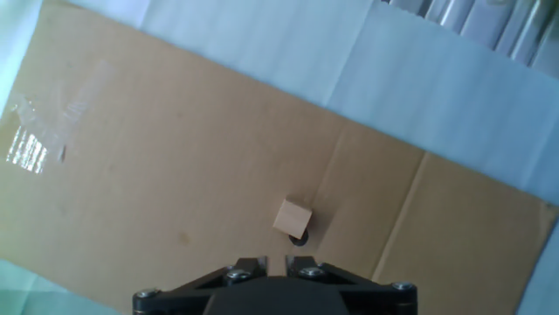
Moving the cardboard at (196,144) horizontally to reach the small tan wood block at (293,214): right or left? Right
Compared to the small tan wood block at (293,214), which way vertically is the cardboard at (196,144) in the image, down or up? Up
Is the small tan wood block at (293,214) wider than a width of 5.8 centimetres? No
